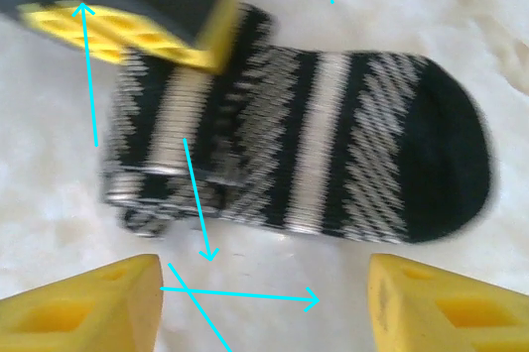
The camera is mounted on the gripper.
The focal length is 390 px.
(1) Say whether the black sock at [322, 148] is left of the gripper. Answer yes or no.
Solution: no
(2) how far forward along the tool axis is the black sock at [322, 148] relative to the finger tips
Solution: 6.6 centimeters
